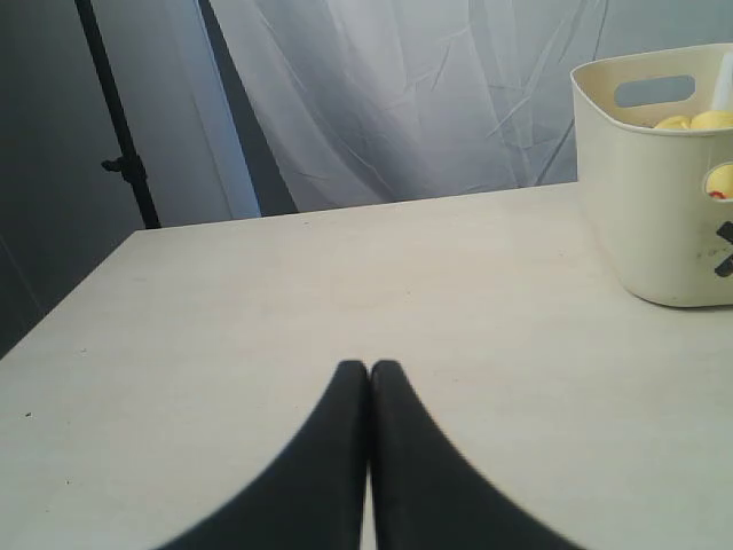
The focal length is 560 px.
the spot at pixel (225, 84) z-depth (inches)	39
the spot at pixel (212, 215) z-depth (inches)	46
the spot at pixel (167, 198) z-depth (inches)	45
the spot at pixel (482, 356) z-depth (inches)	17
the spot at pixel (591, 516) z-depth (inches)	12
the spot at pixel (174, 275) z-depth (inches)	25
